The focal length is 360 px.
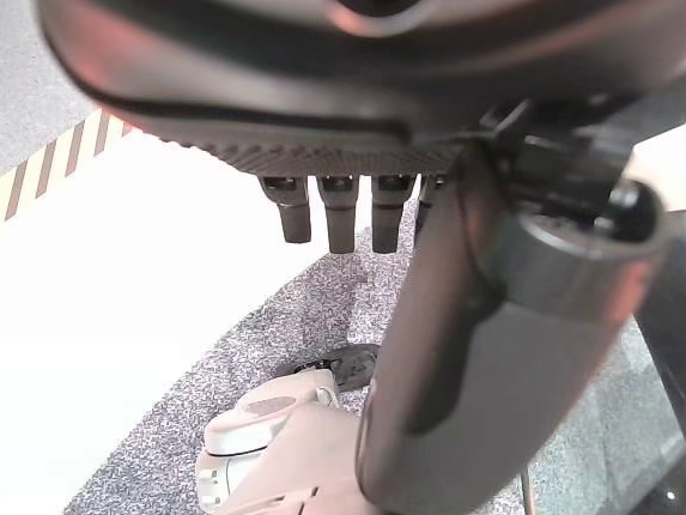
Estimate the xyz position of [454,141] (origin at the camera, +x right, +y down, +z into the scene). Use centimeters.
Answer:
(1.8, -1.9, 5.7)

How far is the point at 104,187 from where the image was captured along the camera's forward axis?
64.6 cm

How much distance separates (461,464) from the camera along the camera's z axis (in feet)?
0.229

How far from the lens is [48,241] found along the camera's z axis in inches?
24.58

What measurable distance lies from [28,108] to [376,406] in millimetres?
861

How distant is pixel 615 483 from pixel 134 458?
0.751 metres

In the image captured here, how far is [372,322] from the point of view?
2.016 ft

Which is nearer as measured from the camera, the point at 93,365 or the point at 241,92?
the point at 241,92

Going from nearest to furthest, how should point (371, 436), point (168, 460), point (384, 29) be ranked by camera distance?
point (384, 29) → point (371, 436) → point (168, 460)

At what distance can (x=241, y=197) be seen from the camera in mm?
649

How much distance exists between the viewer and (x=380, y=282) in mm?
630

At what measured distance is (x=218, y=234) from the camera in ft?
2.079

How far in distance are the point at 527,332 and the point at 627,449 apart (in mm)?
744

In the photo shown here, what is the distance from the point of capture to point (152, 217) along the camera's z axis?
2.090 feet

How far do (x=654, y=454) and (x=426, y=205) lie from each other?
73.0cm

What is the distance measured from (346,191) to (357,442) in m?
0.093

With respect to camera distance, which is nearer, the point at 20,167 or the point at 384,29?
the point at 384,29

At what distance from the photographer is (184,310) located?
1.987 ft

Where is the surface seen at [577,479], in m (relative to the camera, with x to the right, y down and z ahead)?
(0.375, 0.355, 0.549)

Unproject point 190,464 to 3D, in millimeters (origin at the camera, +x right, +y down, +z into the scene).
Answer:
(-226, 310, 561)

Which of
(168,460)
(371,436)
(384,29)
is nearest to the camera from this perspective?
(384,29)

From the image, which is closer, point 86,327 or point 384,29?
point 384,29

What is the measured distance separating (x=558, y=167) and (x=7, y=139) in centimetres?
87.2
